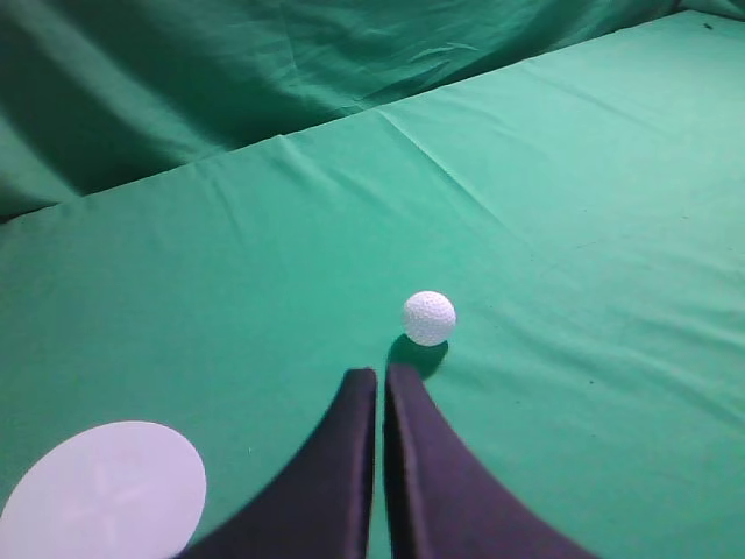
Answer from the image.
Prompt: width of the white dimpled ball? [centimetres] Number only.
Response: 3.7

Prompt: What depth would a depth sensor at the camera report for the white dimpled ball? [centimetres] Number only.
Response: 40.9

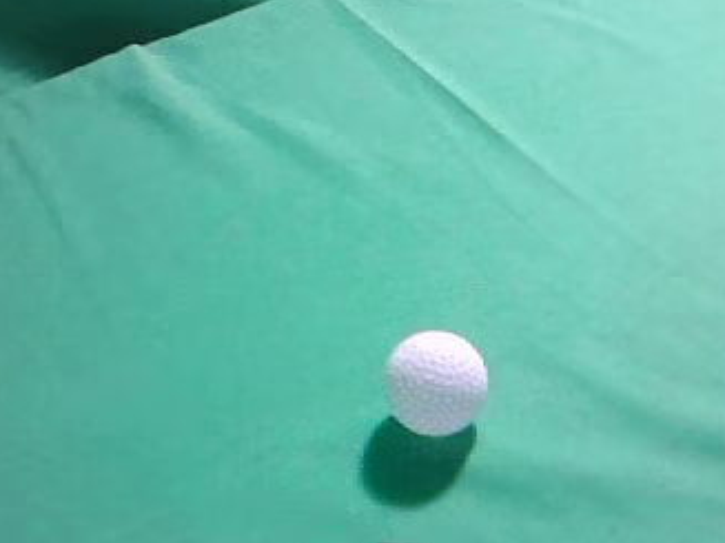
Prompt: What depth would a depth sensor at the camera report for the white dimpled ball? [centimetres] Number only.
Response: 40.3

